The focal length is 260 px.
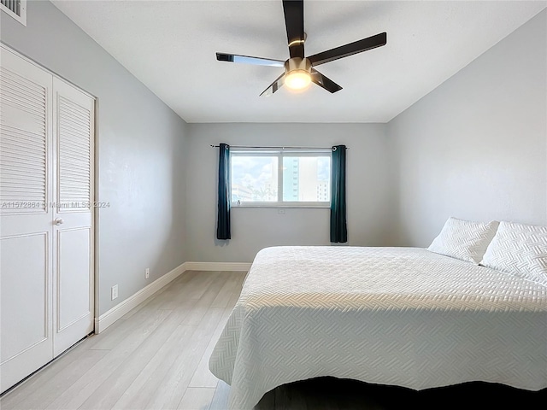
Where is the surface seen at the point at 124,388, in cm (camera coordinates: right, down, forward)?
(-86, 106, 147)

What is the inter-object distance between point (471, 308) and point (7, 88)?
269cm

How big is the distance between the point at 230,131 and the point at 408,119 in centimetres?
261

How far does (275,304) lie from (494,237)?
5.73 feet

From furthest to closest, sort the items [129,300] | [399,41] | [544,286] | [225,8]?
[129,300], [399,41], [225,8], [544,286]

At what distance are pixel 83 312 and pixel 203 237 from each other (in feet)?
7.20

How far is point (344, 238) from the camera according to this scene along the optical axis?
13.1ft

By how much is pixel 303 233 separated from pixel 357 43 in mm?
2870

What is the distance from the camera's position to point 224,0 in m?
1.64

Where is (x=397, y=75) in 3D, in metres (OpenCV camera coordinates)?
(1.26, -1.31, 2.59)

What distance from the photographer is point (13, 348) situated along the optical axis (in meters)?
1.47

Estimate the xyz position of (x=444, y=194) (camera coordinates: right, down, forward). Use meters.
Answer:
(1.84, -0.11, 2.75)

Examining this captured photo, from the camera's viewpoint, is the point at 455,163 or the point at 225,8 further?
the point at 455,163

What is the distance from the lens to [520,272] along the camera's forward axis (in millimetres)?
1550

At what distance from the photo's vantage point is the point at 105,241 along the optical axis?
2227 millimetres

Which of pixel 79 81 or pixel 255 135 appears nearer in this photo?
pixel 79 81

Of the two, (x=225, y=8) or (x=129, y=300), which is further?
(x=129, y=300)

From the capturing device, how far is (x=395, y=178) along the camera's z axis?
12.7 feet

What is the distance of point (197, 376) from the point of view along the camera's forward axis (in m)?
1.59

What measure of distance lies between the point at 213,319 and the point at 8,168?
182 centimetres

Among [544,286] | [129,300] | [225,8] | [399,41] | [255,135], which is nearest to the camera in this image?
[544,286]

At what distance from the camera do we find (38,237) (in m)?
1.63

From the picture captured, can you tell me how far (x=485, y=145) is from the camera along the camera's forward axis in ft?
7.29
